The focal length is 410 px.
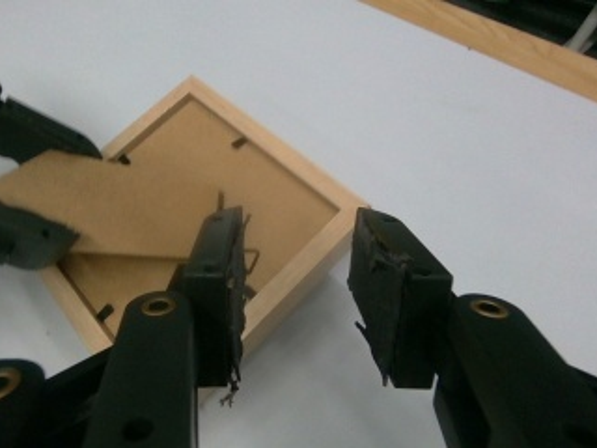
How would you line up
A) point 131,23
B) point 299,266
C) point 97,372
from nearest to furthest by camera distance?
point 97,372
point 299,266
point 131,23

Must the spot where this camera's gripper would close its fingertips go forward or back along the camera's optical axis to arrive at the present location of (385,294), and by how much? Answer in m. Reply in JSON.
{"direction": "back", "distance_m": 0.028}

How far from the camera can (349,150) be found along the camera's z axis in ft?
0.876

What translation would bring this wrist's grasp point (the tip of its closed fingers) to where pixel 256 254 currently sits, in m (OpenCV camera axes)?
(-0.016, 0.004, 0.058)

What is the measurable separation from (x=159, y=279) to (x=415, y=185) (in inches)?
6.37

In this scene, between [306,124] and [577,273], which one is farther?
[306,124]

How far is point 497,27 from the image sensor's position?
15.95 inches

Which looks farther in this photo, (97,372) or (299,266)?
(299,266)

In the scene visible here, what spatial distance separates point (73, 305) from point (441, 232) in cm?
19.1

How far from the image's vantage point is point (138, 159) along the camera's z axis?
195 millimetres

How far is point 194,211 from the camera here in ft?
0.571

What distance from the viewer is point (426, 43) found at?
1.129ft

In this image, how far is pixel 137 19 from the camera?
0.338m

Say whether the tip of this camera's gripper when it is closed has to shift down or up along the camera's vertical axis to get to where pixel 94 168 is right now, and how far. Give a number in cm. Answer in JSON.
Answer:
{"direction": "up", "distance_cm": 3.2}

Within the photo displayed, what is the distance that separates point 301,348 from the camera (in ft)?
0.624

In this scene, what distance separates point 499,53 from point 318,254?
320 mm

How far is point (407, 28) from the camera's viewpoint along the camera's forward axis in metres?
0.355

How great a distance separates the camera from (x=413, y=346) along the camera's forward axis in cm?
7.8

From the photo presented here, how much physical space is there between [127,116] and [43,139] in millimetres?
124

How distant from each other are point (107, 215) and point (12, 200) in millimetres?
34

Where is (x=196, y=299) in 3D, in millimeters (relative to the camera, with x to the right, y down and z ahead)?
(-19, 14, 74)

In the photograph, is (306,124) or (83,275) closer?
(83,275)

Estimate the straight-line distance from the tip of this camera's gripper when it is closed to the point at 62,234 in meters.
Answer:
0.083

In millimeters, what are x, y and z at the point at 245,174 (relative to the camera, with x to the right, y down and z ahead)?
(-25, -23, 186)

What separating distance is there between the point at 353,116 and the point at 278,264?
0.512 feet

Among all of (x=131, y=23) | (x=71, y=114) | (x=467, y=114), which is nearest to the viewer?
(x=71, y=114)

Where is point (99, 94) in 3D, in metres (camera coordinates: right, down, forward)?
(-0.145, -0.095, 0.281)
